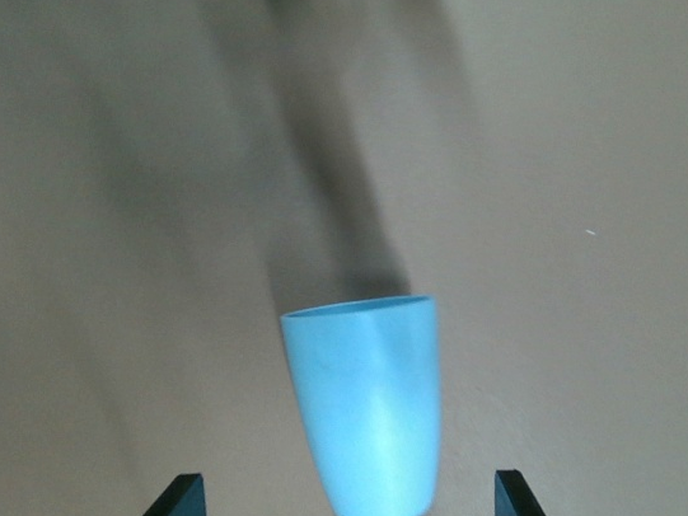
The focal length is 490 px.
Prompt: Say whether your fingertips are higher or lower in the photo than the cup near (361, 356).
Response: lower

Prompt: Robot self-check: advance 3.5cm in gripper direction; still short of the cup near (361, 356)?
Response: yep

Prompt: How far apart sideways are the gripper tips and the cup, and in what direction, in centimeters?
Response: right: 0.2cm

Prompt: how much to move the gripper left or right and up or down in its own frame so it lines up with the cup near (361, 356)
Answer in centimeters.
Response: right: 0.2cm, up: 3.1cm

